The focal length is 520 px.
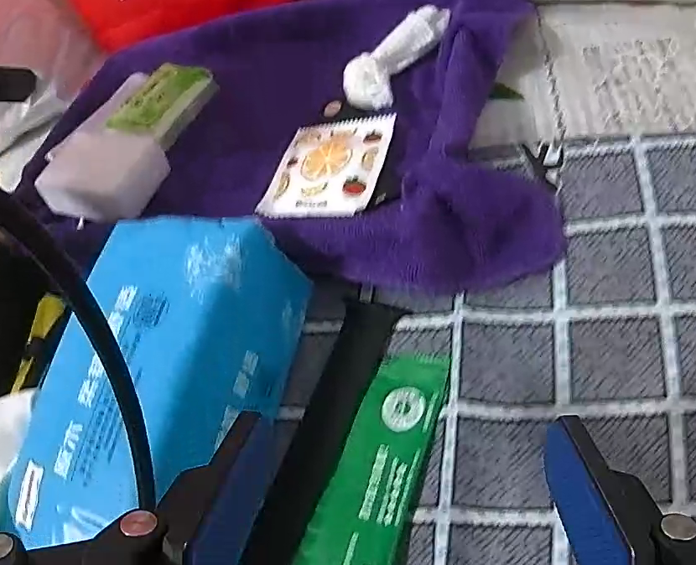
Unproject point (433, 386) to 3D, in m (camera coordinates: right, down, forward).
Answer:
(0.032, 0.040, 0.194)

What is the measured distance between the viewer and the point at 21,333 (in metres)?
0.293

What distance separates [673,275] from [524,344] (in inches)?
2.72

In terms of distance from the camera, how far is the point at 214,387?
0.177 m

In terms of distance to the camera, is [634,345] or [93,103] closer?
[634,345]

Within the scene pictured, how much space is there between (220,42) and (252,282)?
0.868 ft

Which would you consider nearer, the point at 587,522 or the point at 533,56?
the point at 587,522

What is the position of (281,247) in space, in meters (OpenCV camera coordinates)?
(-0.028, -0.015, 0.218)

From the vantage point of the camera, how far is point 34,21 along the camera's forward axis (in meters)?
0.402

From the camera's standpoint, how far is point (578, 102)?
252 millimetres

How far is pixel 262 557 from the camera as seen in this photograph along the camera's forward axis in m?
0.178

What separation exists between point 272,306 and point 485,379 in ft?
0.290

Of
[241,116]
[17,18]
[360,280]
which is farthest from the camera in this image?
[17,18]

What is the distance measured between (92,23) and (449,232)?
0.437 m

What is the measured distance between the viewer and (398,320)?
215 millimetres

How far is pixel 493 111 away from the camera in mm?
266

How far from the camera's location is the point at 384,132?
0.262m

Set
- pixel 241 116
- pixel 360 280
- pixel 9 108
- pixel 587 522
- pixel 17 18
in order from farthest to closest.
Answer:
1. pixel 9 108
2. pixel 17 18
3. pixel 241 116
4. pixel 360 280
5. pixel 587 522

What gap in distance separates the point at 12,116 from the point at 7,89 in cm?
28.4

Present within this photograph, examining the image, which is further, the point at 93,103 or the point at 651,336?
the point at 93,103

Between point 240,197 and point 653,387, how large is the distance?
8.94 inches

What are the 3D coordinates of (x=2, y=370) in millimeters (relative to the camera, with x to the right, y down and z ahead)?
(-224, 55, 277)

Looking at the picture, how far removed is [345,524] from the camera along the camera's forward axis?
0.176m
